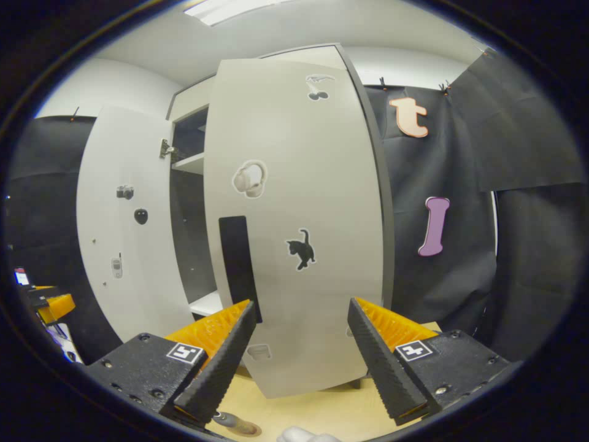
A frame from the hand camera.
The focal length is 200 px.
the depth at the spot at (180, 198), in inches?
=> 19.1
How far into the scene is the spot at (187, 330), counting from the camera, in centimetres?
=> 8.8
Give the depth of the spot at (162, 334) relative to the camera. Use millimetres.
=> 320
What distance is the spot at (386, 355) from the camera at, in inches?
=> 2.6
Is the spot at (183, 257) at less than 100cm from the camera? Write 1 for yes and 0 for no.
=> 1
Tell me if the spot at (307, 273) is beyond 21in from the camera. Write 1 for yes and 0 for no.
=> 0
